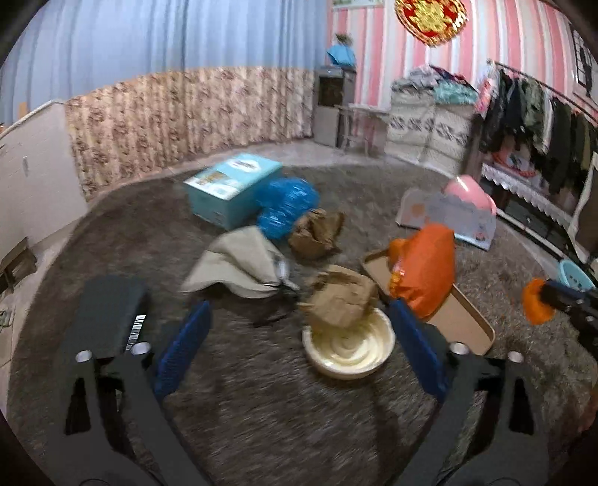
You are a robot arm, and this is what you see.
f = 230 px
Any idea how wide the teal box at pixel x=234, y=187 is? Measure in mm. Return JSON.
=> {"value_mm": 127}
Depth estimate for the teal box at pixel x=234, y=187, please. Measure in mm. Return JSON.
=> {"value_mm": 246}
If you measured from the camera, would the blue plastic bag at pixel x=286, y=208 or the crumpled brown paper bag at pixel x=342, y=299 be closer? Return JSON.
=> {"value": "crumpled brown paper bag"}
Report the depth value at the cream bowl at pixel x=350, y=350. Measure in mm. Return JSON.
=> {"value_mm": 144}
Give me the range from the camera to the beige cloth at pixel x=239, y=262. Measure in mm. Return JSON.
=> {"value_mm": 192}
